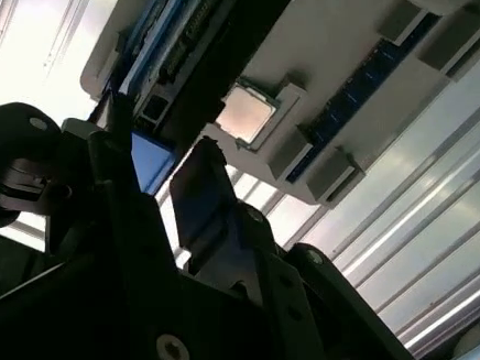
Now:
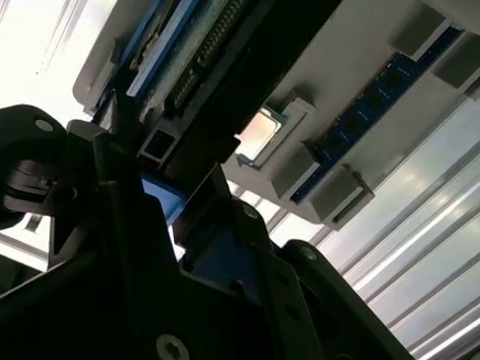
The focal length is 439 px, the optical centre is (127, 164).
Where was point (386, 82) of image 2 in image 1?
[373, 66]
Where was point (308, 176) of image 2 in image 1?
[302, 157]
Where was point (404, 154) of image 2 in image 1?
[395, 134]
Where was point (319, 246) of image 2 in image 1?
[315, 227]
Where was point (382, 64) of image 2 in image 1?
[369, 50]
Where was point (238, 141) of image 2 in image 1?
[224, 106]
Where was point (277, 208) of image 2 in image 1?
[274, 190]
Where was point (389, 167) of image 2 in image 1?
[379, 149]
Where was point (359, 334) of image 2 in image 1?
on the gripper
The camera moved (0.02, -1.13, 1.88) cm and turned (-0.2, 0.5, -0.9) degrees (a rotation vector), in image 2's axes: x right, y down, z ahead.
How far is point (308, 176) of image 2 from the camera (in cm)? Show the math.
Same point in image 1: (302, 157)
Lens distortion: small
With the camera's turn undone = (302, 157) rotated by (0.2, -0.5, 0.9) degrees = (298, 158)
Parallax in y = 158 - 176 = -18 px
Pixels from centre = 158 - 164 = -6 px
Depth = (focal length * move down - pixels from centre * move ahead) / parallax = (439 * (-1.13) - (-6) * 1.88) / (-18) = (-496.07 - (-11.28)) / (-18) = -484.79 / (-18) = 26.9 cm
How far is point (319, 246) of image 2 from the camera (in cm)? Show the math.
Same point in image 1: (315, 227)
Lens distortion: small
With the camera's turn undone = (315, 227) rotated by (0.2, -0.5, 0.9) degrees = (309, 228)
Parallax in y = 228 - 246 = -18 px
Pixels from centre = 228 - 164 = 64 px
Depth = (focal length * move down - pixels from centre * move ahead) / parallax = (439 * (-1.13) - 64 * 1.88) / (-18) = (-496.07 - 120.32) / (-18) = -616.39 / (-18) = 34.2 cm
